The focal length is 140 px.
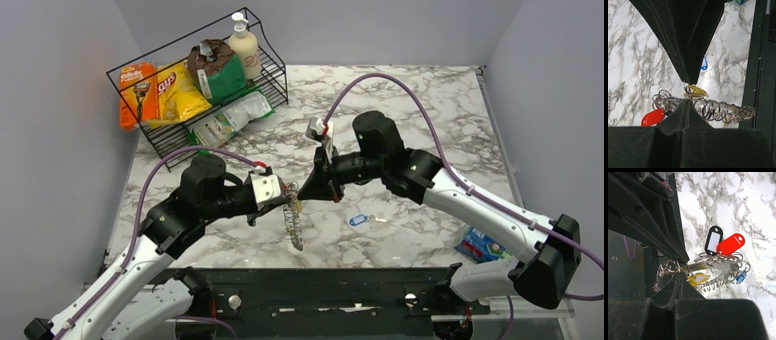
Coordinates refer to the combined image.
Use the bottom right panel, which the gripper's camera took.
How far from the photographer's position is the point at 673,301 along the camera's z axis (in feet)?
0.24

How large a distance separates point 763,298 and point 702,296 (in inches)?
12.01

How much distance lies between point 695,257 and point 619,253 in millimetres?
330

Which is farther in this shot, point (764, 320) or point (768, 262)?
point (768, 262)

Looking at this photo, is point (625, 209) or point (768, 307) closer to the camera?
point (625, 209)

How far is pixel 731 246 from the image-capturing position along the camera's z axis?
19.4 centimetres

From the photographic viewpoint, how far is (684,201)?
1.652 feet

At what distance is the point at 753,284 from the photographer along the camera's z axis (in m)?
0.35

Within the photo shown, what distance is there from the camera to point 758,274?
0.35m

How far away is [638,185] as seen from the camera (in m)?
0.12

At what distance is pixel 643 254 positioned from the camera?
0.50m

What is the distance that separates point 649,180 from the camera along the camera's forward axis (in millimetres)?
127

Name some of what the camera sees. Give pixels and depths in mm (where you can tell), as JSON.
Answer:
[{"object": "black tag", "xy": [714, 239]}, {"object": "red tag", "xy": [730, 243], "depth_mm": 195}, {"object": "yellow tag", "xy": [699, 277], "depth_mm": 187}, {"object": "thin ring", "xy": [694, 266]}, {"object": "small blue tag", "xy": [740, 277]}]

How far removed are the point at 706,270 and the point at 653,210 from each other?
0.910 ft

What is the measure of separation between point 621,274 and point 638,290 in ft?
0.36

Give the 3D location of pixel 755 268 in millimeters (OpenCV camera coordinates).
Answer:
(162, 31, 356)

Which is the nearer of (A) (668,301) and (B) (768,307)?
(A) (668,301)

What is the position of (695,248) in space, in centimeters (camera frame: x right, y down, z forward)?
(1.0, -2.5, 43.3)
